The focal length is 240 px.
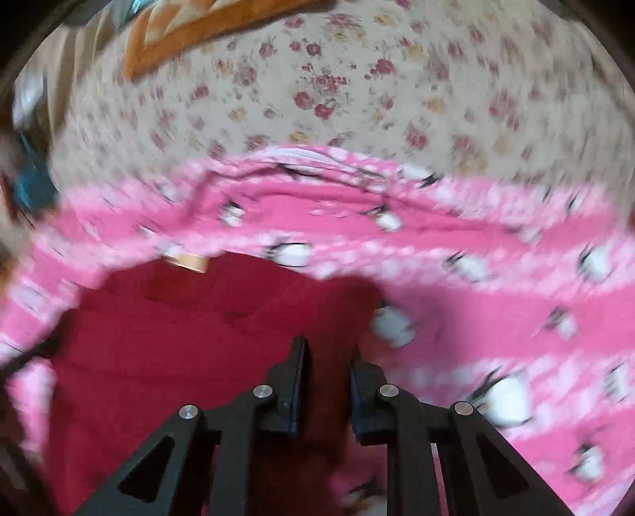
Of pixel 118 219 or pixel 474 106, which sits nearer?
pixel 474 106

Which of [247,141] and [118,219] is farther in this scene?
[118,219]

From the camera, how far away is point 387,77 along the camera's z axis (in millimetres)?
216

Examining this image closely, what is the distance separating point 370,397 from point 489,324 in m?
0.154

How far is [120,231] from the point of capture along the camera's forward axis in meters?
0.341

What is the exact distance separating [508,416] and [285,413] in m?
0.156

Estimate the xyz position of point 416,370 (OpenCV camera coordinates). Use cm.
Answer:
(6.7, 6.2, 15.3)

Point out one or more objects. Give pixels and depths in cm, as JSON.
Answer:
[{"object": "pink blanket", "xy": [495, 317], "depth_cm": 17.0}]

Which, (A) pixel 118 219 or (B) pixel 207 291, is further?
(A) pixel 118 219

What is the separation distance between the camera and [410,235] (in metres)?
0.247

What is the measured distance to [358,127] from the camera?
0.809 feet

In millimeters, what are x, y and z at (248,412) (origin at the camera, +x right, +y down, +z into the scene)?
(-22, 41, 66)

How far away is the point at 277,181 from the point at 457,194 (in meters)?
0.203

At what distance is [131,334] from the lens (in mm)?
177

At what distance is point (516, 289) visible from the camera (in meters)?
0.186

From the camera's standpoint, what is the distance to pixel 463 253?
232 mm

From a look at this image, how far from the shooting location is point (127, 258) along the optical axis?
0.306 m

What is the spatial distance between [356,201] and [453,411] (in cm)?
23.6
